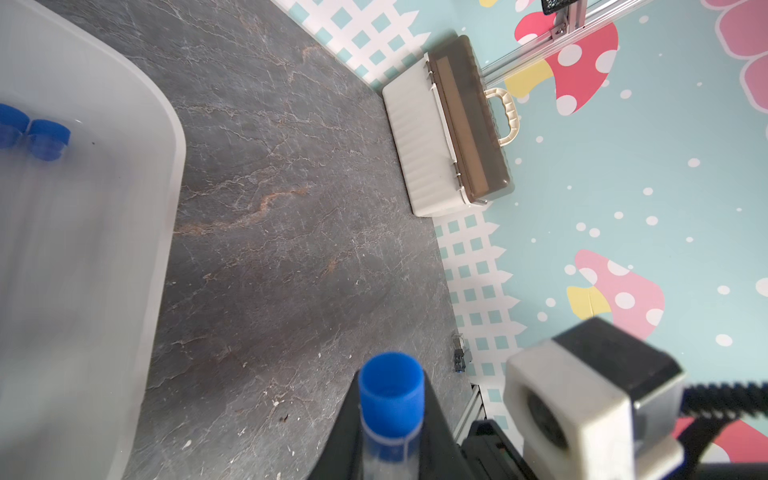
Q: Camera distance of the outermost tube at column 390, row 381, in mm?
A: 66 mm.
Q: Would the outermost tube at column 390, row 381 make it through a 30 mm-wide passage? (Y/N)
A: Y.
